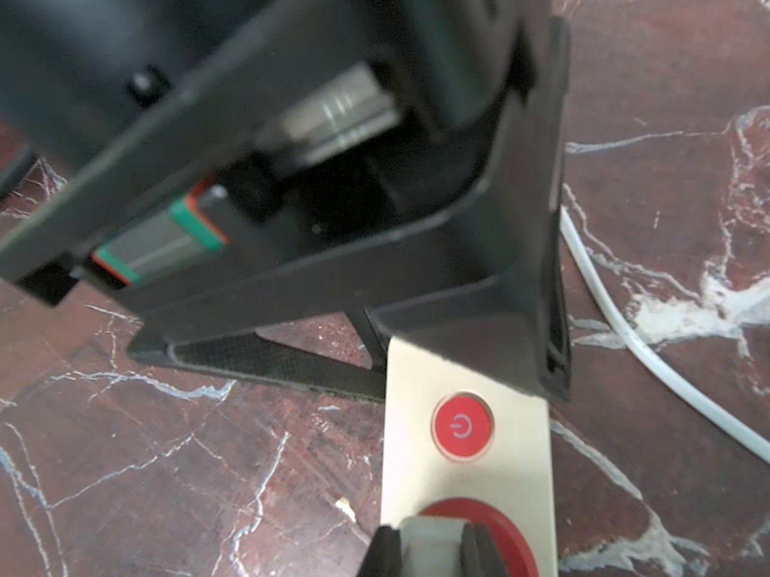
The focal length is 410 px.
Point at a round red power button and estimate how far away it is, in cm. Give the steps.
Location: (462, 424)
Opposite edges: (433, 427), (492, 427)
Size in pixels = 492 - 433 = 59 px
Physical size ≈ 1.6 cm
Depth = focal length · physical size / size in pixels = 410 · 1.6 / 59 = 11.1 cm
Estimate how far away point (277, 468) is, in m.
0.15
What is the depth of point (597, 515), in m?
0.13
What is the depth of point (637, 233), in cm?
14.8
